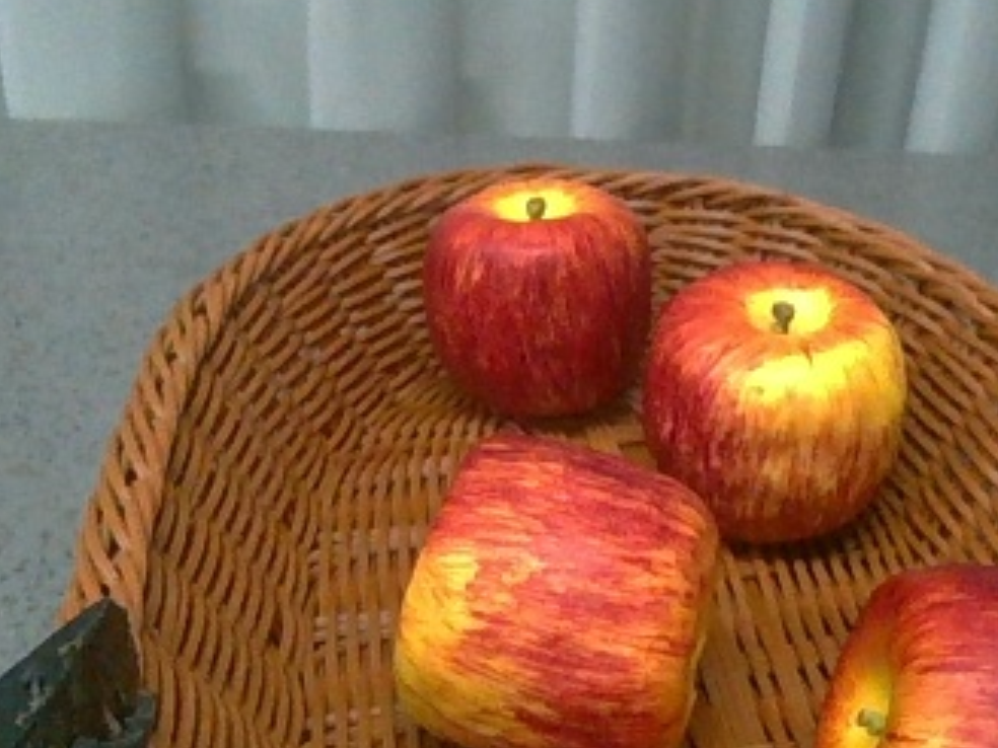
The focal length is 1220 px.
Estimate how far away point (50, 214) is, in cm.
55.7
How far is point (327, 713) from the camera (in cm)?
27.8
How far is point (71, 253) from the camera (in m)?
0.517
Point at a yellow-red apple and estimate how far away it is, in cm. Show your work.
Position in the image: (774, 372)
Edges: (774, 263), (774, 539)
Span in pixels = 539 - 263 = 276 px
Real span: about 7.4 cm
Distance from the camera = focal length * real span / span in pixels = 1220 * 7.4 / 276 = 32.7 cm
